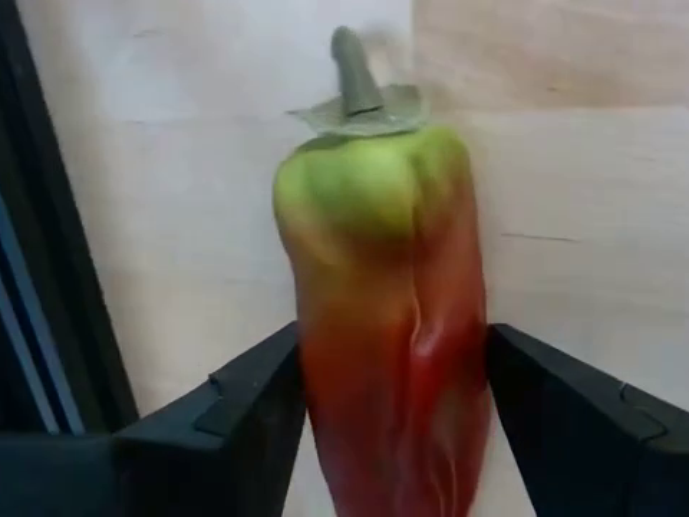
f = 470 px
(1) I want to know how far point (409,276) is from the camera. I need it in inches. Number only.
Solution: 3.3
(2) How far away does point (461,385) sit from the point where this was shot? I need it in inches. Number only.
Solution: 3.7
(3) Is point (231,36) nearer the camera than point (361,213) is?
Solution: Nope.
